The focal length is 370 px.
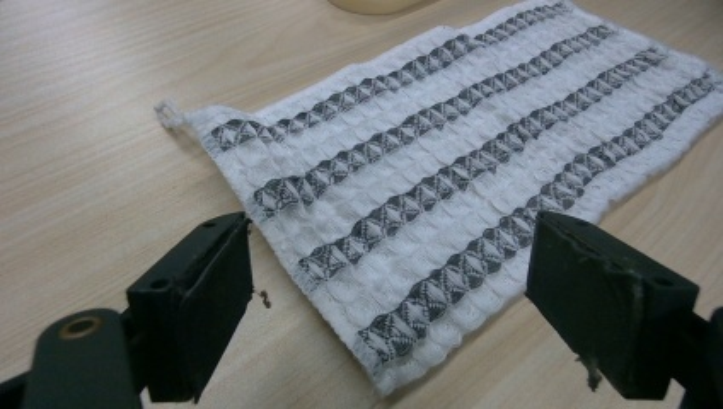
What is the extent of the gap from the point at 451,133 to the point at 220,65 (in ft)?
0.429

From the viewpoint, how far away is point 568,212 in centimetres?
16.1

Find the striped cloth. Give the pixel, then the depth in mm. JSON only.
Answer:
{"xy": [444, 162], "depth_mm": 172}

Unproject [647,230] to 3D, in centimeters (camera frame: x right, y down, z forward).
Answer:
(12.3, 1.2, 15.7)

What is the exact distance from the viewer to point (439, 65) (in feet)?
0.710

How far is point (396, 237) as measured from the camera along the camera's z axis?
146mm

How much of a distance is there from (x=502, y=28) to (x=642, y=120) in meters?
0.102

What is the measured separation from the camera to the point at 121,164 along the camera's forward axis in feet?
0.519

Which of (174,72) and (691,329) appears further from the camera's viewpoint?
(174,72)

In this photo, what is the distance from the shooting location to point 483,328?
0.128m

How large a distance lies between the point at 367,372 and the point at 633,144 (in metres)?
0.176

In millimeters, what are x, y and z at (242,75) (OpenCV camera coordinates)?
(-63, -69, 200)

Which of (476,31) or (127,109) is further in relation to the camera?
(476,31)

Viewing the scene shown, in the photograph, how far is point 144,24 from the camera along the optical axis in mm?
221

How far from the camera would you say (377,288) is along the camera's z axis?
0.435 feet

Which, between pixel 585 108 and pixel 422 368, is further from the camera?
pixel 585 108

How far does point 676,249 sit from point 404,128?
127 millimetres

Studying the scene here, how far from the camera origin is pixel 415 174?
0.547ft
